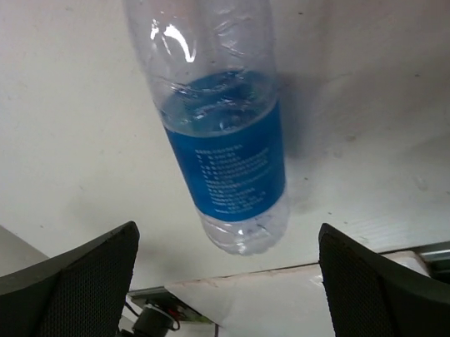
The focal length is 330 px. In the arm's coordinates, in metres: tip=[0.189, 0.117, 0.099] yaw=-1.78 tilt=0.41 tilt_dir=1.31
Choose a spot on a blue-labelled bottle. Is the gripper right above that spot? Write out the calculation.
Blue-labelled bottle: pixel (203, 42)
Going straight down, the gripper lands at: (263, 168)
Error right in the image ≈ -0.032 m
Error up in the image ≈ 0.061 m
Image right, in the arm's axes = (cos(yaw), sin(yaw)) = (cos(-1.78), sin(-1.78)) = (-0.208, -0.978)
Image up, in the arm's axes = (-sin(yaw), cos(yaw)) = (0.978, -0.208)
Move = error right × image right + error up × image up = -0.032 × (-0.208, -0.978) + 0.061 × (0.978, -0.208) = (0.066, 0.019) m
Target = tip + move = (0.189, 0.117) + (0.066, 0.019) = (0.255, 0.136) m
Length of the move = √(0.066² + 0.019²) = 0.069 m
Lined up (within 0.02 m)? 0.069 ≥ 0.02, so no
